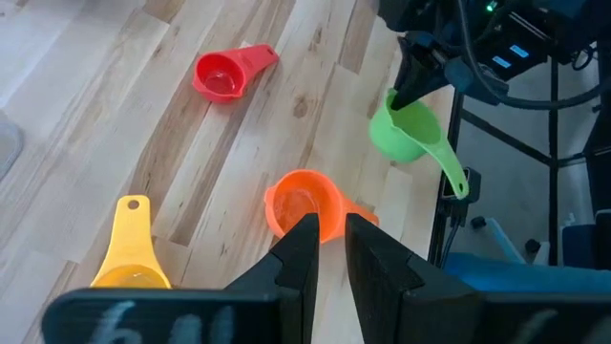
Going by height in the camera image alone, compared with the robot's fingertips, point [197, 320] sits lower.
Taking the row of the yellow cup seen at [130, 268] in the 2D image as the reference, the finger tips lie above it.
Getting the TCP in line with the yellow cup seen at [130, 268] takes 17.6 centimetres left and 12.5 centimetres down.
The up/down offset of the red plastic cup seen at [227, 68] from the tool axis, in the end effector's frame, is 4.8 centimetres up.
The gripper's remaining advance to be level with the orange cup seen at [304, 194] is 26.7 centimetres.
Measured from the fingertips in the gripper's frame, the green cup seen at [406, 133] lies 11.9 centimetres right, 3.3 centimetres down and 30.7 centimetres forward.
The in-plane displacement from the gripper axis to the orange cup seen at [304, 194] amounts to 1.6 centimetres left and 10.4 centimetres down.
